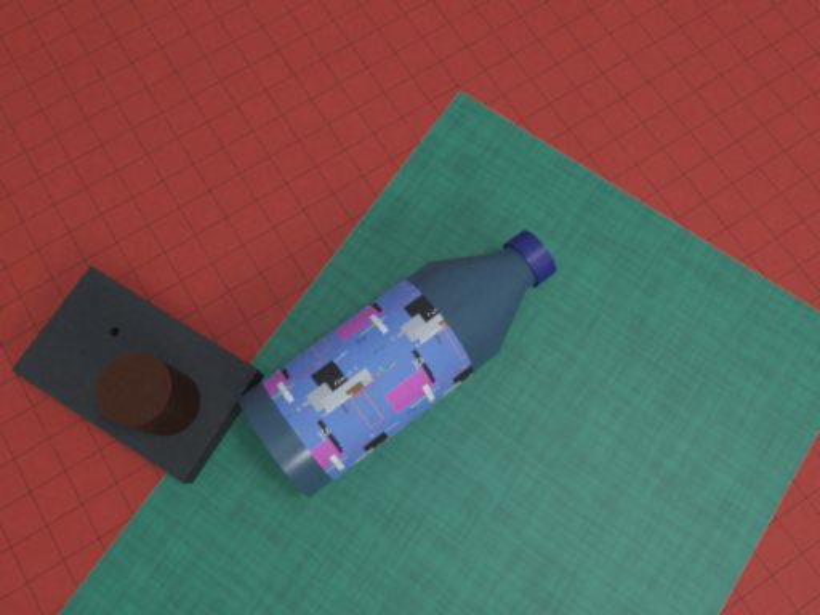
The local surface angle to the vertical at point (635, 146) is 90 deg.
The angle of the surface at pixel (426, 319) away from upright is 88 deg.
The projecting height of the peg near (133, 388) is 5.1cm.
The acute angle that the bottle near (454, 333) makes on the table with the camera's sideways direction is 37 deg.
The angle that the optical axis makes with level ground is 75 deg.
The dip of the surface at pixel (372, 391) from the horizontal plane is 21 deg.
